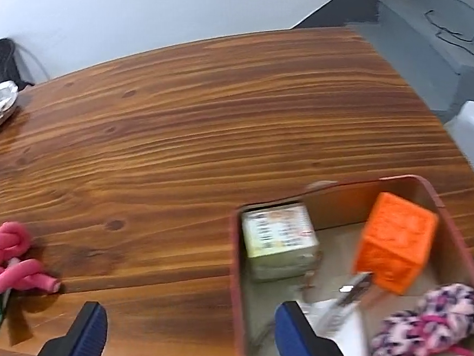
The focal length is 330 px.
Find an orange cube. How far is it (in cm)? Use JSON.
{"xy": [394, 241], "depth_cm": 21.2}
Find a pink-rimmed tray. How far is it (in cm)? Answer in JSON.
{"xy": [242, 296], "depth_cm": 23.0}
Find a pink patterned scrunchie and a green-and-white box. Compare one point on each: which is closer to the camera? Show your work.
Pink patterned scrunchie: pixel (432, 326), depth ~ 17.3 cm
Green-and-white box: pixel (277, 240), depth ~ 24.4 cm
Comparison: 17.3 < 24.4
Closer to the camera: pink patterned scrunchie
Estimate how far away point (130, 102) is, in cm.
54.0
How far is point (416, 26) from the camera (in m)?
1.000
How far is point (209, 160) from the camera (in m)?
0.394
